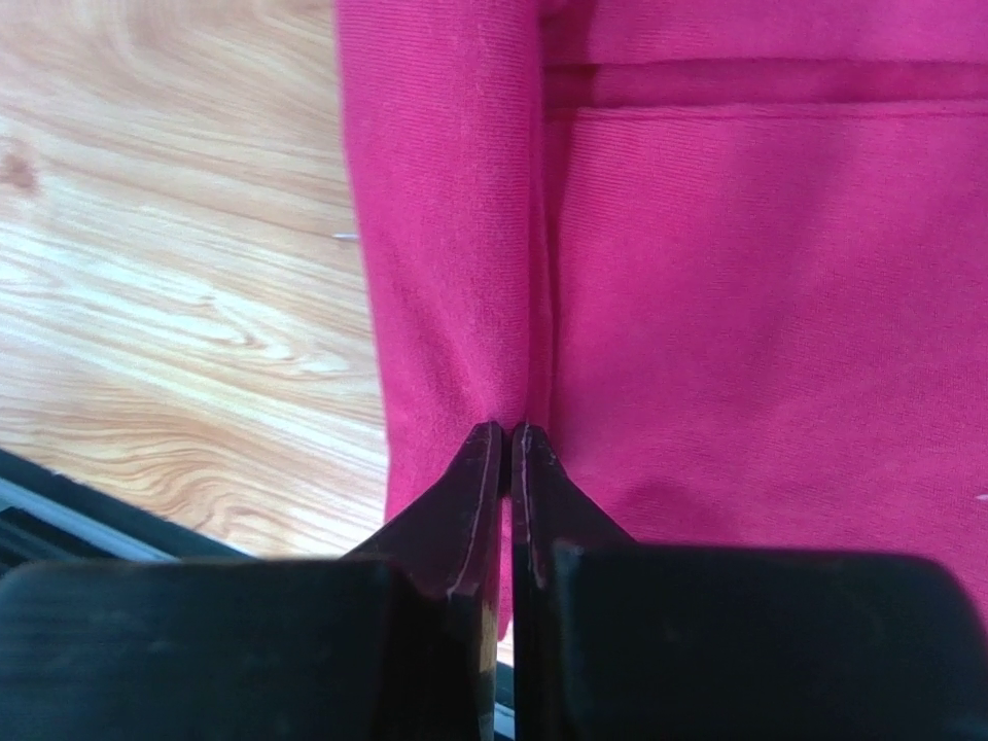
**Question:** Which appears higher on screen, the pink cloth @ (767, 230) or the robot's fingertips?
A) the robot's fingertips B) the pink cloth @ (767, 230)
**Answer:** B) the pink cloth @ (767, 230)

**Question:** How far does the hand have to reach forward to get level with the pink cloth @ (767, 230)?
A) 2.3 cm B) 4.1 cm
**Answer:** A) 2.3 cm

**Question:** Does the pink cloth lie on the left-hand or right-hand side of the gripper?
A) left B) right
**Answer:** B) right

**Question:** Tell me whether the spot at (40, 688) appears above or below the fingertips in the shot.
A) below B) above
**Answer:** A) below

